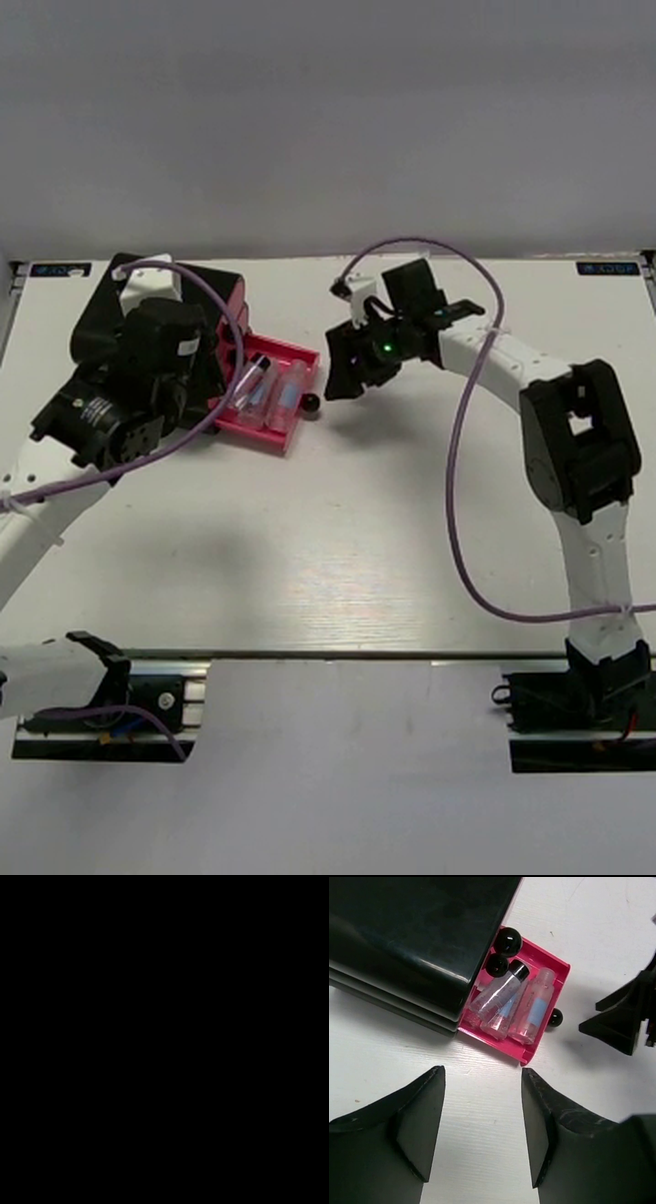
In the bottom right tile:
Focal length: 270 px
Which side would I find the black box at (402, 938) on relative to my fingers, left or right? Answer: left
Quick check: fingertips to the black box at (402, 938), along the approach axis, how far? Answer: 13.9 cm
